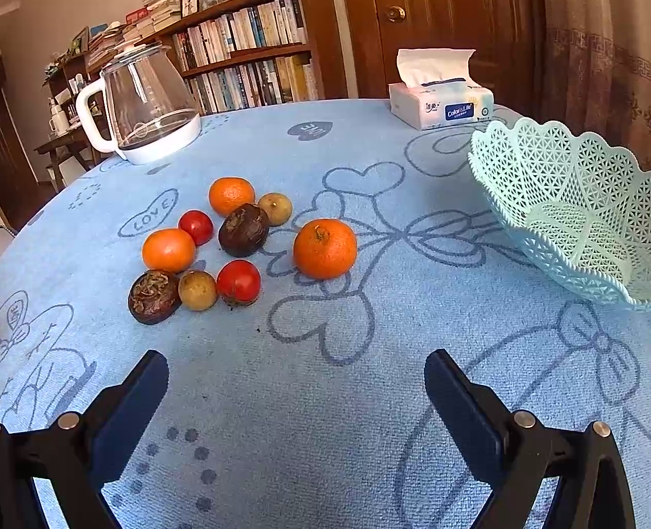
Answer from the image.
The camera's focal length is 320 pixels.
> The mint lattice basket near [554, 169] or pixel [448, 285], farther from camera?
mint lattice basket near [554, 169]
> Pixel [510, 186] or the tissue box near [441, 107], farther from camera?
tissue box near [441, 107]
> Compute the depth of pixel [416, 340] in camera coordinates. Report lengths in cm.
15.7
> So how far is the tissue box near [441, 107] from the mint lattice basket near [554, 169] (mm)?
173
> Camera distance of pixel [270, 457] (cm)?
12.0
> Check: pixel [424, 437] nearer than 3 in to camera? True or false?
False
